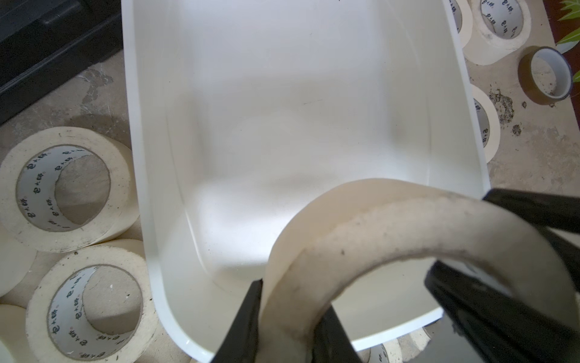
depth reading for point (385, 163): 29.0 centimeters
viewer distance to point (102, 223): 20.0 centimeters
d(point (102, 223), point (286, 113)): 23.2 centimeters
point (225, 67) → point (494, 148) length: 38.7 centimeters
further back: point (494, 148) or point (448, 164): point (494, 148)
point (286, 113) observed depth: 27.7 centimeters
